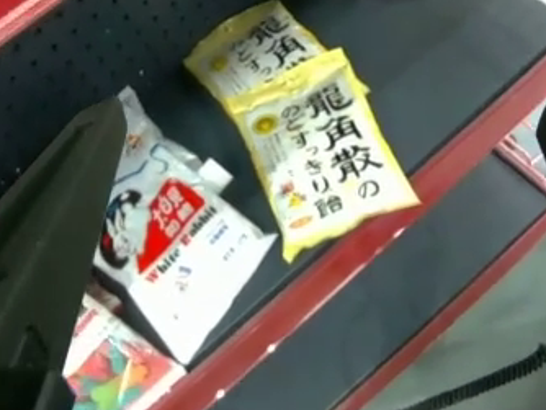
I'm about to grab the yellow sachet at (x=334, y=182). How wide is it?
A: 12.4 centimetres
B: 6.9 centimetres
Answer:
A: 12.4 centimetres
